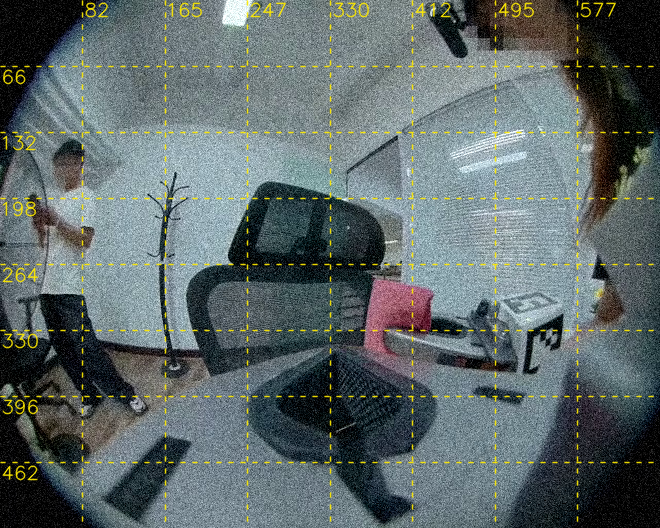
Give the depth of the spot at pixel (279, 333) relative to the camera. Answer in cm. Around 33.6 centimeters.
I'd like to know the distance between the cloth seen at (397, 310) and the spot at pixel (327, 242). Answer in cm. Around 26.0 centimeters.
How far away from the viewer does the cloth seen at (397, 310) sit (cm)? Around 14.8 centimeters.
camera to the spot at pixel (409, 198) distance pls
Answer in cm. Around 114.8 centimeters.
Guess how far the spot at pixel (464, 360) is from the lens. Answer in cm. Around 9.8 centimeters.
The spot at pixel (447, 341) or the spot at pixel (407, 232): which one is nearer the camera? The spot at pixel (447, 341).
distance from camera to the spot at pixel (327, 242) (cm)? Around 37.4 centimeters.
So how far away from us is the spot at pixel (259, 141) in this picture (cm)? Around 143.2 centimeters.
